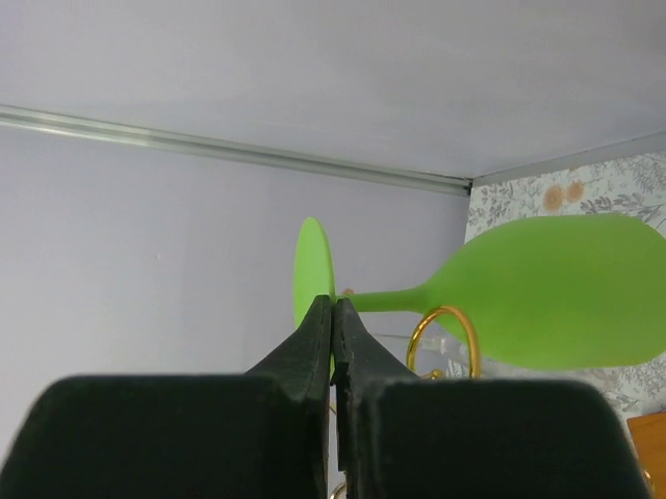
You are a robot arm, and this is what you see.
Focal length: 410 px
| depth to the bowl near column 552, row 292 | 174 millimetres |
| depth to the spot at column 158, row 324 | 771 millimetres |
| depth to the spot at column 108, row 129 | 712 millimetres |
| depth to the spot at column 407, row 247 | 851 millimetres |
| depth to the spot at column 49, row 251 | 728 millimetres |
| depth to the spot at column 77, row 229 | 734 millimetres |
